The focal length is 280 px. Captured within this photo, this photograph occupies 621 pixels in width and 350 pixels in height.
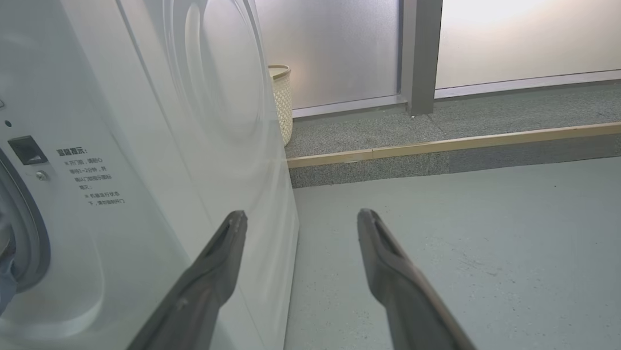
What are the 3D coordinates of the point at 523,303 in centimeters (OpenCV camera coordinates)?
(41.8, 25.2, 54.9)

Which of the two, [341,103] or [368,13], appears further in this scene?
[341,103]

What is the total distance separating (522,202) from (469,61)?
1.962 feet

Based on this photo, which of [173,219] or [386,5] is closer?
[173,219]

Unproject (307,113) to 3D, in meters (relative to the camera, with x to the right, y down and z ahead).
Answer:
(-0.016, -0.251, 1.161)

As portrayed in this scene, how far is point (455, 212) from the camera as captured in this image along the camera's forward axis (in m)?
0.80

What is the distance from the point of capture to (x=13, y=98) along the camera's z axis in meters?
0.18

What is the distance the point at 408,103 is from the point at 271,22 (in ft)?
1.98

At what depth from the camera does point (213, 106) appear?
0.31 metres

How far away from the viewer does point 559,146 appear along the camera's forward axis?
888 mm

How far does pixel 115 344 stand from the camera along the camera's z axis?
321 mm

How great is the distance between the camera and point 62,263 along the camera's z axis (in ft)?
0.92

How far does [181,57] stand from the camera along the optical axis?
250mm

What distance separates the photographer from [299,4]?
1020 millimetres

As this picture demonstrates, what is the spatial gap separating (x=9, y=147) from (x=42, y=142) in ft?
0.12

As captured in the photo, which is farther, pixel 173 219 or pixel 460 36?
pixel 460 36

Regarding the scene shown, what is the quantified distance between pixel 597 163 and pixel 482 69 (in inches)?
19.64

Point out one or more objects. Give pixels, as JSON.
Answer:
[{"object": "woven bin", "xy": [280, 104]}]
